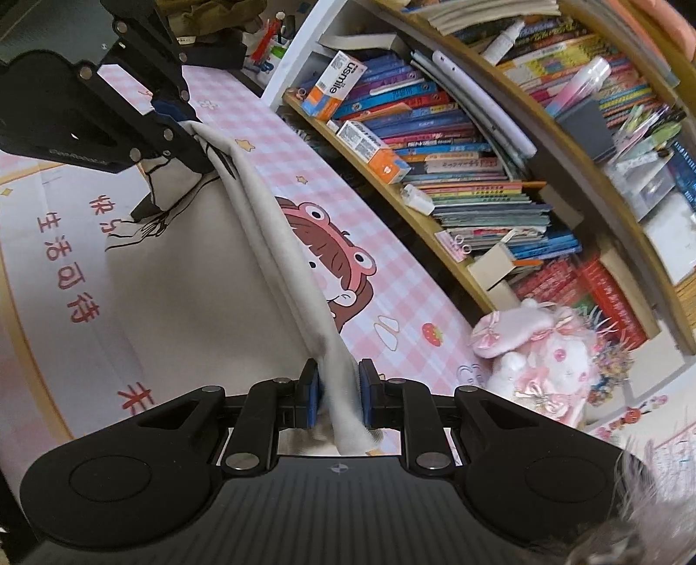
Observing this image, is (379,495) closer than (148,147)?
Yes

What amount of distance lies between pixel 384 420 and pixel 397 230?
1.706ft

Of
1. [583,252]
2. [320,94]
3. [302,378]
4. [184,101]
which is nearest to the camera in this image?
[302,378]

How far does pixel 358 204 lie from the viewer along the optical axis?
0.537 m

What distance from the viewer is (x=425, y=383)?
1.204ft

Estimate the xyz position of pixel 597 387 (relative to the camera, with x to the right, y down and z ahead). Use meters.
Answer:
(0.478, 0.179, 0.430)

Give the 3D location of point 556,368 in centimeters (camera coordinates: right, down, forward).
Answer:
(30.7, 11.0, 36.8)

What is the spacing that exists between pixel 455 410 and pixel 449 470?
0.033 metres

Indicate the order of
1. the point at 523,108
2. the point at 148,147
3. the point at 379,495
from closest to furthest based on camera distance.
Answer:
the point at 379,495, the point at 148,147, the point at 523,108

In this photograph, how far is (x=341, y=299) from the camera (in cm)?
37.3

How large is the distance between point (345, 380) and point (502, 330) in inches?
15.25

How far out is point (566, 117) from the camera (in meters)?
0.324

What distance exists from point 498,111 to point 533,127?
0.143m

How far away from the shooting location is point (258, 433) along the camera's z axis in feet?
0.215

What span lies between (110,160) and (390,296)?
36.8 cm

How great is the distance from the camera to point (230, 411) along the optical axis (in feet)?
0.262

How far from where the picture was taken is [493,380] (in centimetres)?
40.9

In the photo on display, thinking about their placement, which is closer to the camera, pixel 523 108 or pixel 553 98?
pixel 553 98

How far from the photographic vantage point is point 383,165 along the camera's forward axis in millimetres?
547

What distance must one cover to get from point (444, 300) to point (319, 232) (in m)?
0.231

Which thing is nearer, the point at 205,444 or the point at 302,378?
the point at 205,444

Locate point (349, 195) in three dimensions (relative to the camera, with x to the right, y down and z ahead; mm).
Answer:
(22, -159, 535)

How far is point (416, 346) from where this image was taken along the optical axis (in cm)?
39.7
